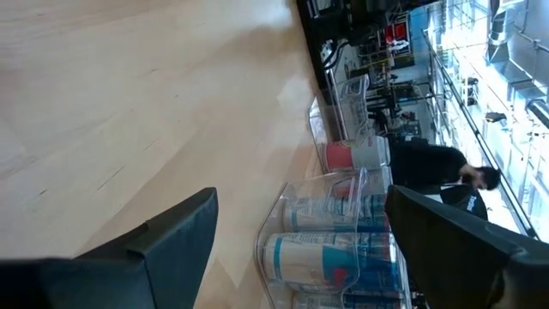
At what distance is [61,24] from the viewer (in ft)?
0.473

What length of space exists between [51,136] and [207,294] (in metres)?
0.159

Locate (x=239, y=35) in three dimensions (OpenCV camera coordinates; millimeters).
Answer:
(-39, -136, 323)

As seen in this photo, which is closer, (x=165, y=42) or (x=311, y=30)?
(x=165, y=42)

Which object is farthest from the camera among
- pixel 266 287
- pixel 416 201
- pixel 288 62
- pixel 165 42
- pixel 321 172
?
pixel 321 172

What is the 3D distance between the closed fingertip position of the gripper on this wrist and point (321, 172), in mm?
470

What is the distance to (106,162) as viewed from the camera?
0.520 feet

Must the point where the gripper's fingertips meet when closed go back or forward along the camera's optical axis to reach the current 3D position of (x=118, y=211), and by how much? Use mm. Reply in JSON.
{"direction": "forward", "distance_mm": 52}

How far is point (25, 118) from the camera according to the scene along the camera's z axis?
0.411 feet

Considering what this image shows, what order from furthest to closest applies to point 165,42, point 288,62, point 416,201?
point 288,62 → point 165,42 → point 416,201

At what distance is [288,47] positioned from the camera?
0.480 meters

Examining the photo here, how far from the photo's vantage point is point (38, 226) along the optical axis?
12.5 centimetres

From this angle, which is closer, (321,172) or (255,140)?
(255,140)

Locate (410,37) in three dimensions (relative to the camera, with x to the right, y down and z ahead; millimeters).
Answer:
(1888, -1583, 3794)

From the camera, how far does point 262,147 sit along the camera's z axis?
342mm

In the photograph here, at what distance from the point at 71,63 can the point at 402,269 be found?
1.001ft

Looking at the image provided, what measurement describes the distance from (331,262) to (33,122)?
0.245 metres

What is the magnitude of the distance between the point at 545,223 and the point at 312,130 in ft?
14.096

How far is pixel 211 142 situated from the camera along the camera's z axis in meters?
0.251

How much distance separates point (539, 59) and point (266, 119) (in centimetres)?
445.2

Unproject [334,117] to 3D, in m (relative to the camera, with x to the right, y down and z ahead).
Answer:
(0.135, -0.078, 0.614)

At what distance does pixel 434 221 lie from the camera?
0.258 ft

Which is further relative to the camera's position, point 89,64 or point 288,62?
point 288,62

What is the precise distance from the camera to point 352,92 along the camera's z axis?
0.566m

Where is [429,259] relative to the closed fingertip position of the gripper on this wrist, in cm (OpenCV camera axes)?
(3.6, 1.3, -2.8)

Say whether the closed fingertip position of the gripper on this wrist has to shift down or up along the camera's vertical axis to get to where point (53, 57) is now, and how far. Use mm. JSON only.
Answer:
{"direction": "up", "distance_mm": 67}

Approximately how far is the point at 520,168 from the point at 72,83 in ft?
15.680
